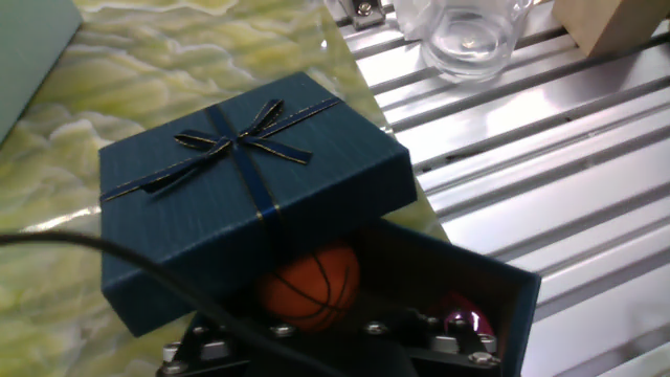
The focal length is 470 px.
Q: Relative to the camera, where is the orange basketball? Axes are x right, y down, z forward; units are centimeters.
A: (-1.6, 5.5, 24.1)
